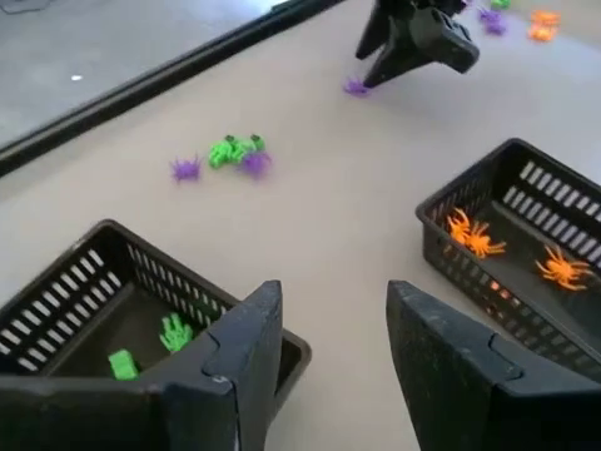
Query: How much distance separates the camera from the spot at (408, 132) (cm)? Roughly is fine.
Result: 39cm.
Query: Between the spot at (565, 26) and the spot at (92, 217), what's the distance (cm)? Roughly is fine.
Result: 57cm.
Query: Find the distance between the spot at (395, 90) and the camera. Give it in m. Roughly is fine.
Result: 0.42m.
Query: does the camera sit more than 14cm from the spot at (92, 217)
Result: Yes.
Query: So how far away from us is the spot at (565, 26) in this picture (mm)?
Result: 502mm.
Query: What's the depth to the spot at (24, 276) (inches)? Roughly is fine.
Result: 11in.
